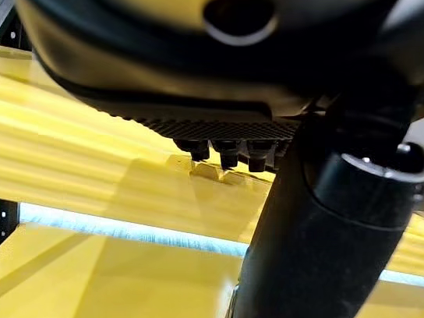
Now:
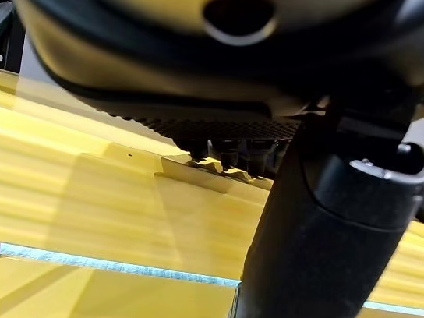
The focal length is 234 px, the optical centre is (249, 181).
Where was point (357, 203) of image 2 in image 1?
on the gripper
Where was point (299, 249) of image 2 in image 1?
on the gripper
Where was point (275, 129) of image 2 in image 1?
on the gripper
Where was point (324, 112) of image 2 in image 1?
on the gripper
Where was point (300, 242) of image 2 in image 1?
on the gripper
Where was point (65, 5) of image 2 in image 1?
on the gripper
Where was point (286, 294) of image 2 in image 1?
on the gripper
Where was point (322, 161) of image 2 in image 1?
on the gripper
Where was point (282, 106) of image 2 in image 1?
on the gripper
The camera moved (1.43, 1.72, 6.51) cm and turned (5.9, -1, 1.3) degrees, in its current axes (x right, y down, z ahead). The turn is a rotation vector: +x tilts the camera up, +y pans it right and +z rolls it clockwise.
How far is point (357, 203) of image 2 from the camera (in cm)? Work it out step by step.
In image 1: it moves with the camera, so can't triangulate
Depth ≈ 5.8 cm
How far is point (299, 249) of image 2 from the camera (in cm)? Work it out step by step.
In image 1: it moves with the camera, so can't triangulate
Depth ≈ 6.5 cm
